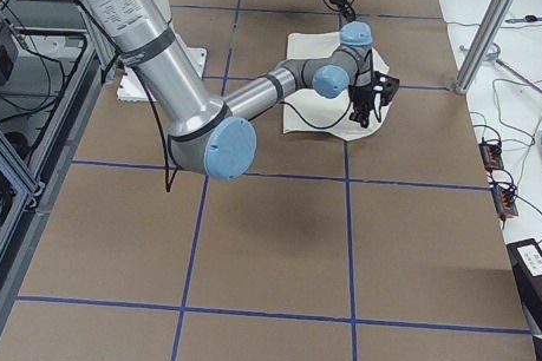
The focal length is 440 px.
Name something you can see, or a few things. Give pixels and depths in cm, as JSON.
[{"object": "grabber reach tool", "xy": [494, 52], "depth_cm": 171.3}, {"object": "green strap wristwatch", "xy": [527, 18], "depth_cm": 186.6}]
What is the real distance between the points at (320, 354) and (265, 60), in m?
1.006
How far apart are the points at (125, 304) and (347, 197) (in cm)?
63.5
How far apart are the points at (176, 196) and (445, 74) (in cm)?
100.0
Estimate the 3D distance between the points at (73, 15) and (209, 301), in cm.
90.1
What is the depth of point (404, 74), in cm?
150.2
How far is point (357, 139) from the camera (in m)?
1.323
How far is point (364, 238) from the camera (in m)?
1.132
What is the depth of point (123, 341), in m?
0.981
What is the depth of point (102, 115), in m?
1.379
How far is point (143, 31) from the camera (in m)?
0.652
